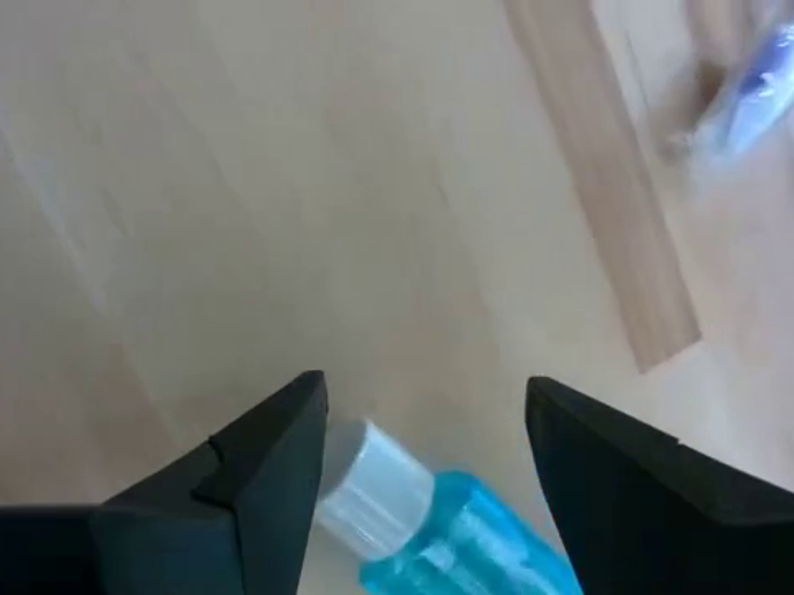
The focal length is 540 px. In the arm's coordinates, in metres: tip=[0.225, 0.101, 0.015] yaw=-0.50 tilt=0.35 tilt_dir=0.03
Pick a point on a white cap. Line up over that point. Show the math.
White cap: at (377, 471)
Going straight down, the gripper lands at: (400, 373)
Error right in the image ≈ -0.009 m
Error up in the image ≈ -0.019 m
Image right, in the arm's axes = (cos(yaw), sin(yaw)) = (cos(-0.50), sin(-0.50)) = (0.878, -0.479)
Image up, in the arm's axes = (-sin(yaw), cos(yaw)) = (0.479, 0.878)
Move = error right × image right + error up × image up = -0.009 × (0.878, -0.479) + (-0.019) × (0.479, 0.878) = (-0.017, -0.012) m
Target = tip + move = (0.225, 0.101) + (-0.017, -0.012) = (0.208, 0.089) m
Distance to move = √((-0.017)² + (-0.012)²) = 0.021 m
Lined up already (within 0.02 m)? 0.021 ≥ 0.02, so no
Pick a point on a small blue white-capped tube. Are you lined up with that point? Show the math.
Small blue white-capped tube: at (465, 528)
Going straight down, the gripper lands at: (400, 373)
Error right in the image ≈ 0.008 m
Error up in the image ≈ -0.031 m
Image right, in the arm's axes = (cos(yaw), sin(yaw)) = (cos(-0.50), sin(-0.50)) = (0.878, -0.479)
Image up, in the arm's axes = (-sin(yaw), cos(yaw)) = (0.479, 0.878)
Move = error right × image right + error up × image up = 0.008 × (0.878, -0.479) + (-0.031) × (0.479, 0.878) = (-0.008, -0.031) m
Target = tip + move = (0.225, 0.101) + (-0.008, -0.031) = (0.217, 0.070) m
Distance to move = √((-0.008)² + (-0.031)²) = 0.032 m
Lined up (within 0.02 m)? 0.032 ≥ 0.02, so no
